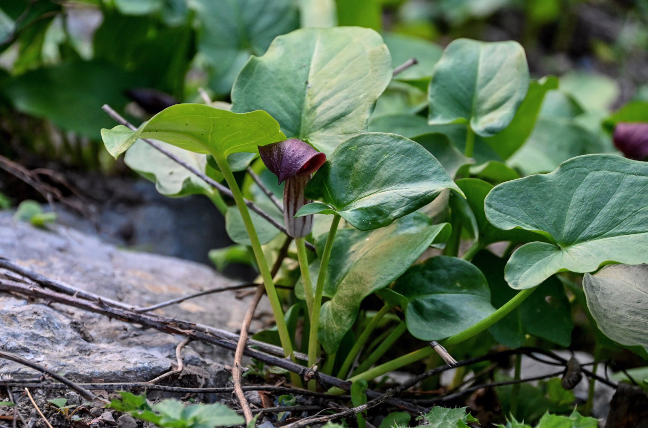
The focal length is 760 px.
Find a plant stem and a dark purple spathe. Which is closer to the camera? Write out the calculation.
Plant stem: at (260, 261), depth: about 51.2 cm
Dark purple spathe: at (291, 158), depth: about 45.5 cm
Compare the depths: 45.5 < 51.2
Closer: dark purple spathe
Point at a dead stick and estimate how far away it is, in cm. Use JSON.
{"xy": [197, 172], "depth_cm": 57.1}
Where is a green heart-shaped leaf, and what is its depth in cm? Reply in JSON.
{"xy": [199, 131], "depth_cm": 44.9}
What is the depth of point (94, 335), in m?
0.55
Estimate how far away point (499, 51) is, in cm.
62.0
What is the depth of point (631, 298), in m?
0.47
